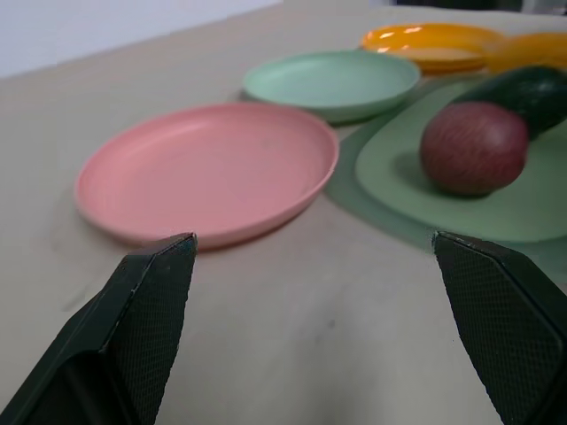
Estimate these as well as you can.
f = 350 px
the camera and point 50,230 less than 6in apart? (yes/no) No
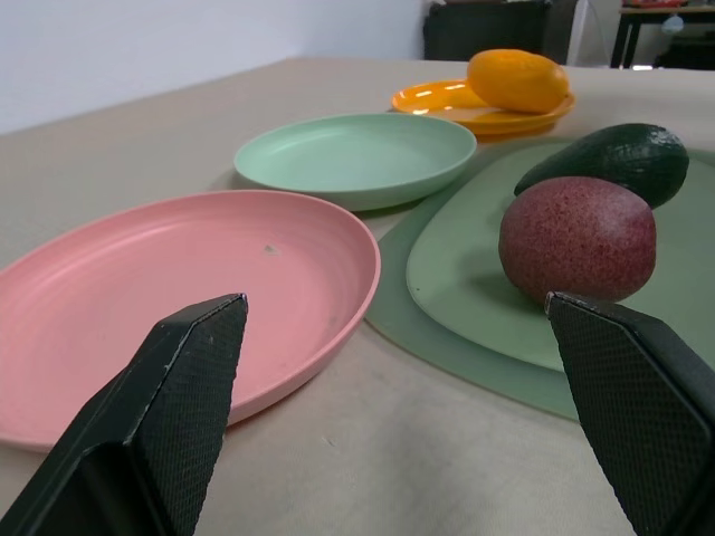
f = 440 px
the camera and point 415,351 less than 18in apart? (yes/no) Yes
